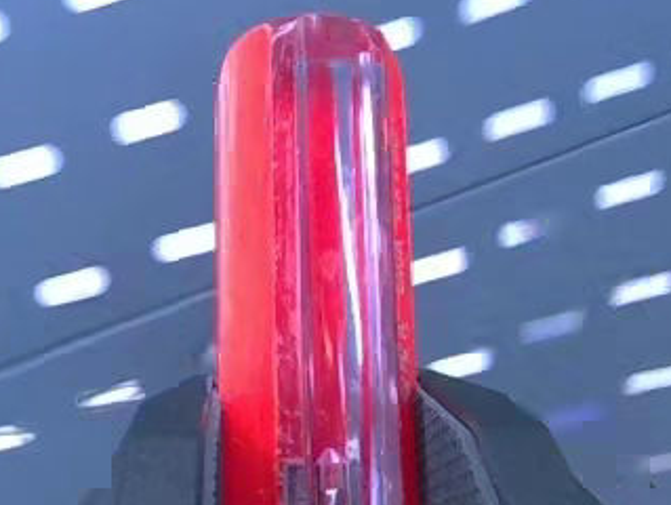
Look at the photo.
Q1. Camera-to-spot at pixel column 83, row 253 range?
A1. 152 mm

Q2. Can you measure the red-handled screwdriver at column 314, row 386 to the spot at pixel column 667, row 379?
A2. 138 mm

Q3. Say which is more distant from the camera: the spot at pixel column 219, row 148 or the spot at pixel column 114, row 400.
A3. The spot at pixel column 114, row 400

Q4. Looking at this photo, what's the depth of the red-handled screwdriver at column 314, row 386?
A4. 90 mm

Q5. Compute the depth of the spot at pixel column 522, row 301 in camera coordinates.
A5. 184 mm

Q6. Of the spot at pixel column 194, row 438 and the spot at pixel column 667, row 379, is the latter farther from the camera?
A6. Yep

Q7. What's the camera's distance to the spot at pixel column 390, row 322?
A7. 94 mm

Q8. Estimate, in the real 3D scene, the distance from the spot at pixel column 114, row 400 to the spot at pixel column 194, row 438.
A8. 88 mm

